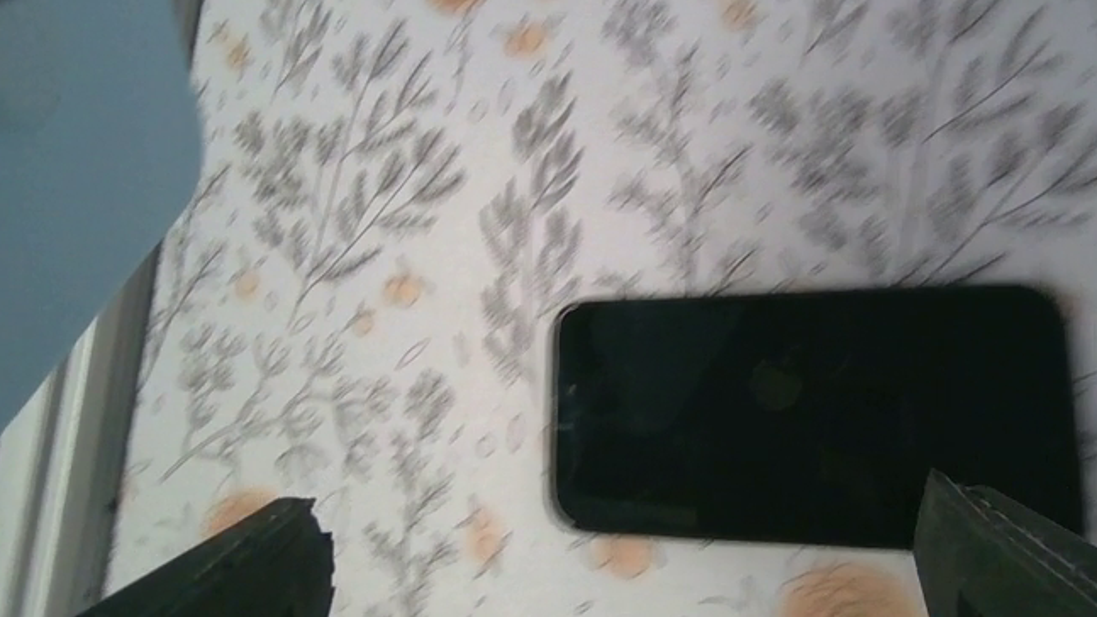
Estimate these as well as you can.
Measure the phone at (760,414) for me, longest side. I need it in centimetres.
Looks like 14.5cm.
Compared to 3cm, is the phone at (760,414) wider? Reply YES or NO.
YES.
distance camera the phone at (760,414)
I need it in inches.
8.2in or so.
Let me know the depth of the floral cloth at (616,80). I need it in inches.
Maybe 9.7in.
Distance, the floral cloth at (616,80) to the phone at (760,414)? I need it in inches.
roughly 4.7in
